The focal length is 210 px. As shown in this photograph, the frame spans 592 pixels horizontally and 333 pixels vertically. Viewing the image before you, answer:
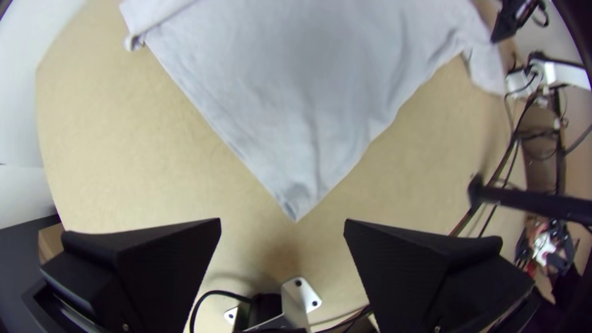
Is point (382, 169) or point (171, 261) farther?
point (382, 169)

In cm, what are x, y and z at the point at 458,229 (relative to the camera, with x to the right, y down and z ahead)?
(26.7, 9.2, 23.2)

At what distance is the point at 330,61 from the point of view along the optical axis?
21.6 cm

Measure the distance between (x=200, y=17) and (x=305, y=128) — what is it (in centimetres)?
19.8

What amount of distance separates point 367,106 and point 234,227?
198 mm

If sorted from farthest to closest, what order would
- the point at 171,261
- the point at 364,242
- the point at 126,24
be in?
the point at 126,24, the point at 364,242, the point at 171,261

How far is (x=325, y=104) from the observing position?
218mm

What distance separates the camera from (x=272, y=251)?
0.221m

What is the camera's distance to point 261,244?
220 millimetres

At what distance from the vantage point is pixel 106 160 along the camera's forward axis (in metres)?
0.207

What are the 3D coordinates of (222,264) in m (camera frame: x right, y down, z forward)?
(-0.068, 0.109, 0.218)

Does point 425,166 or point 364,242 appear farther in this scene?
point 425,166

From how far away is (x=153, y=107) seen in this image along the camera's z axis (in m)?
0.208

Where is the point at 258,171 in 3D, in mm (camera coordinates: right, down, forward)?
(-24, 3, 217)

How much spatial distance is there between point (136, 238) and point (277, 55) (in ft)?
0.730

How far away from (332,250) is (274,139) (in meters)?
0.140

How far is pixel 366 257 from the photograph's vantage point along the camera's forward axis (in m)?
0.083

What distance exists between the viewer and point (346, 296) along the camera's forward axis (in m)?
0.227

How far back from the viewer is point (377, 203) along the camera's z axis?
225mm

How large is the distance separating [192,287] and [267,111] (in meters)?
0.180

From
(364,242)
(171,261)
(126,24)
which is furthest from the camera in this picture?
(126,24)

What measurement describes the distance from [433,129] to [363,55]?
13.3cm

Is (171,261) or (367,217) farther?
(367,217)
